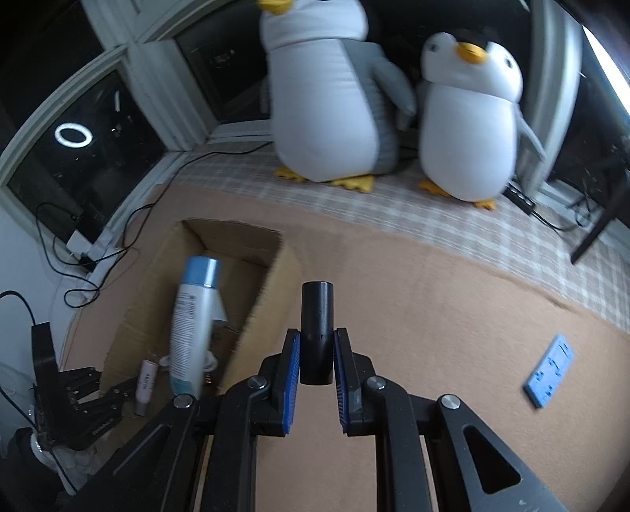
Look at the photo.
Hey, could you tell me where the black cylinder sits relative to the gripper camera? Give me x, y, z in centimetres, with the axes defined as x right, y down, z forward.
=> [0.0, 2.8, 11.6]
